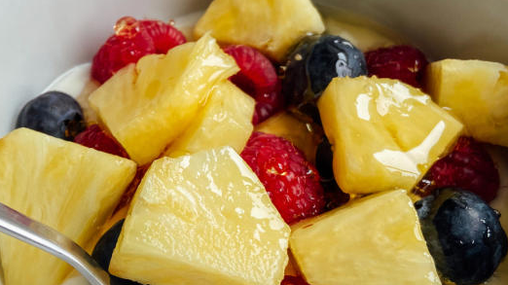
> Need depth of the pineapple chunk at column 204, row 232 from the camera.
6.2 in
